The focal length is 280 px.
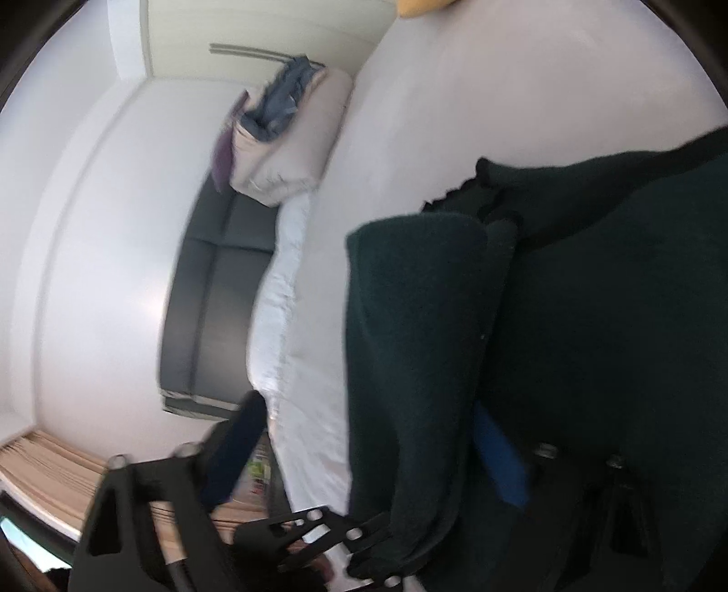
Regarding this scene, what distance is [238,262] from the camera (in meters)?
1.392

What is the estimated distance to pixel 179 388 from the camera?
125.8cm

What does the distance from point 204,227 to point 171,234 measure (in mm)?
324

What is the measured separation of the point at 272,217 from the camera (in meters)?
1.437

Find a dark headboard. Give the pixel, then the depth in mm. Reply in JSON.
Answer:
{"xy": [213, 291], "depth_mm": 1339}

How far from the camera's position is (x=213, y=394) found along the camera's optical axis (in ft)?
4.342

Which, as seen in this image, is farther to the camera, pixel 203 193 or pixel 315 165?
pixel 203 193

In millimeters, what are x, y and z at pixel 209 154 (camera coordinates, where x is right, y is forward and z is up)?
(-1095, 1500, 1119)

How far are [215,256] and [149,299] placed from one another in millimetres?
556

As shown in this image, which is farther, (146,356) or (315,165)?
(146,356)

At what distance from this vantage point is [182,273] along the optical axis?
128.3cm

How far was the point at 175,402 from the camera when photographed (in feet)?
4.078

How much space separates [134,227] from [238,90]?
137.8 centimetres

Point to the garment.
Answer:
(546, 342)

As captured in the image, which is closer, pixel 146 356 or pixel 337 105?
pixel 337 105

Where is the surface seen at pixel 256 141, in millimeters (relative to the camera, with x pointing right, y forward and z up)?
(-410, 854, 651)

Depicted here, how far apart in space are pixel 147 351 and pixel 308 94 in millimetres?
1638

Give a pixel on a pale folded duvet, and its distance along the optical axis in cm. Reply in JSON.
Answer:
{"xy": [291, 145], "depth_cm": 91.5}

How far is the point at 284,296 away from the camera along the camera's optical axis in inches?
42.34

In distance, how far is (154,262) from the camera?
4.466 feet
